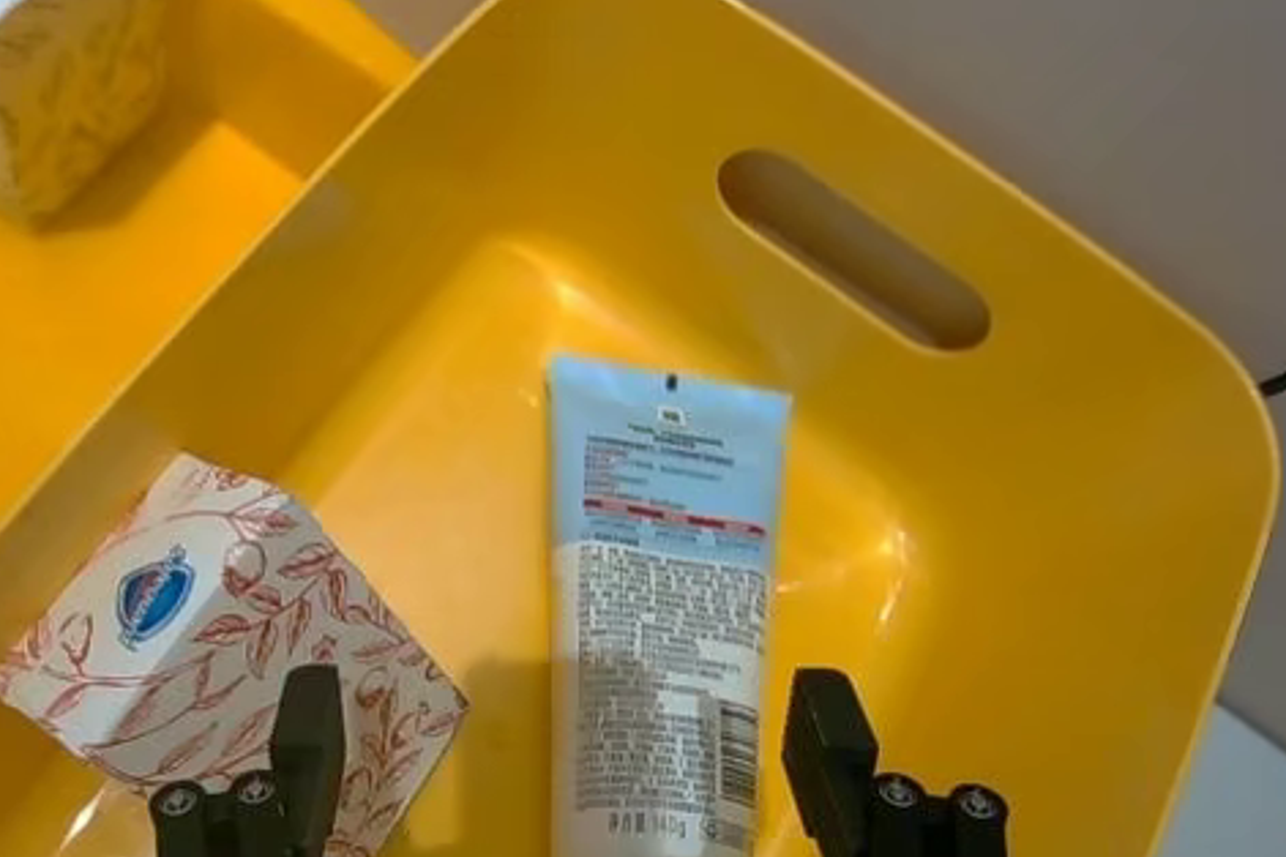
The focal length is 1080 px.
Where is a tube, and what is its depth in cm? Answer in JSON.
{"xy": [664, 459], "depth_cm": 31.8}
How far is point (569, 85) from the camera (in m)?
0.27
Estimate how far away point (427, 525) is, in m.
0.32
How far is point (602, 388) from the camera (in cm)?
32.2
